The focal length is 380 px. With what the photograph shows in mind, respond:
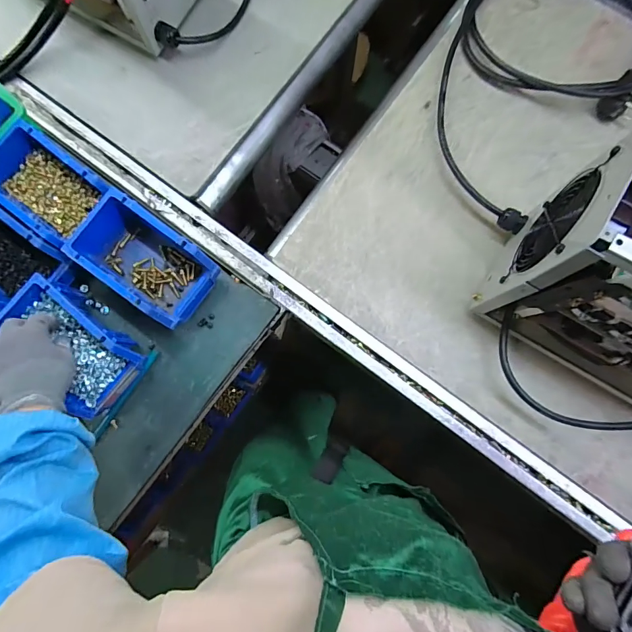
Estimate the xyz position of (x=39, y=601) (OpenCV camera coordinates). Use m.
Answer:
(-0.166, 0.171, 0.214)

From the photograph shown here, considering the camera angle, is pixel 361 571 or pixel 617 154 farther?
pixel 617 154

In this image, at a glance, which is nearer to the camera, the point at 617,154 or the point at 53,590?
the point at 53,590

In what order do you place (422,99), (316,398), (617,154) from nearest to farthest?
(617,154) → (422,99) → (316,398)

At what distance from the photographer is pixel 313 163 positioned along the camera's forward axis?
0.813 meters

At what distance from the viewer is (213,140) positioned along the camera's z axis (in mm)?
566

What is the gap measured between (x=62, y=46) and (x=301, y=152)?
432 mm

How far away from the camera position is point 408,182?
554mm

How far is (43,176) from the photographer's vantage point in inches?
19.36

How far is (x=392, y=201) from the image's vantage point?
21.63 inches

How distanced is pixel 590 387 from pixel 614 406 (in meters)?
0.036

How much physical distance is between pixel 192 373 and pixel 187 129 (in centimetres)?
37.3

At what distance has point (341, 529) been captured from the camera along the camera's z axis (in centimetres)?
23.7

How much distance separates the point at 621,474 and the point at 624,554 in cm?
26.7

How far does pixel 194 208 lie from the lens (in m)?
0.549

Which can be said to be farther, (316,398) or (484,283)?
(316,398)

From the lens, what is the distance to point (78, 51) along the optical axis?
1.876ft

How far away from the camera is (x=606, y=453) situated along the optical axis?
50.7cm

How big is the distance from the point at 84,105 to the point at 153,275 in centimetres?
32.5

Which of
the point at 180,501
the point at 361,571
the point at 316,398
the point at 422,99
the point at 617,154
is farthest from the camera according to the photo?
the point at 180,501

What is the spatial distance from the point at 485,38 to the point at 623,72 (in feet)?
0.649

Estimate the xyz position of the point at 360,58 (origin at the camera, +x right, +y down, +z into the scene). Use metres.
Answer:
(0.148, -0.887, 1.330)

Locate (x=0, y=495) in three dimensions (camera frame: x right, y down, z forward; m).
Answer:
(-0.261, 0.149, 0.294)
